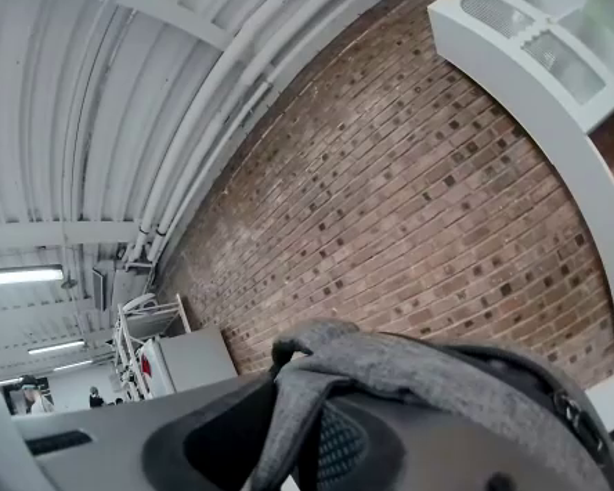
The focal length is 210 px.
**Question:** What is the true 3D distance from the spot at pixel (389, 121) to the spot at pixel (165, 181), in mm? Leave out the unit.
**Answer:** 1450

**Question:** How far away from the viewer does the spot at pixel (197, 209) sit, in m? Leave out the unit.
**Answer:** 1.796

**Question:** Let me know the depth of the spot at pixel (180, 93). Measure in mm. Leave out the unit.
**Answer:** 1198

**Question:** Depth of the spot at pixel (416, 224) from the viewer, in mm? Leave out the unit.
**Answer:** 844

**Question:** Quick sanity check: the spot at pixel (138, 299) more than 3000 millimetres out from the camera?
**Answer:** No.

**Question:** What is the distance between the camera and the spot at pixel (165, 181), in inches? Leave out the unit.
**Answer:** 51.1

